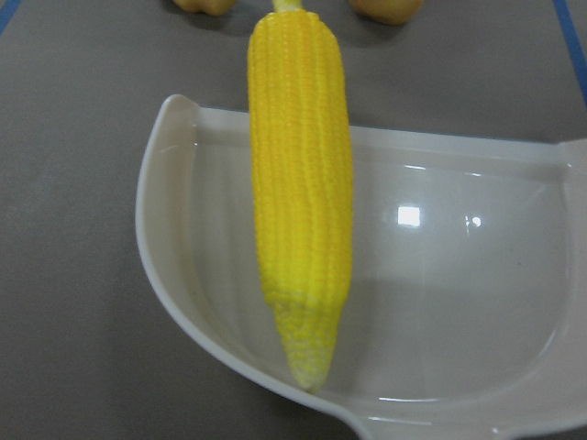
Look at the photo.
the surface at (213, 69) vs the surface at (309, 126), which is further away
Answer in a sentence.
Given the surface at (213, 69) and the surface at (309, 126), the farther one from the lens is the surface at (213, 69).

What's the depth of the surface at (122, 412) in this frame? In inches, please. Answer in a sentence.
In camera coordinates, the surface at (122, 412) has a depth of 7.1 inches.

the surface at (465, 135) further than 23 inches from cam
no

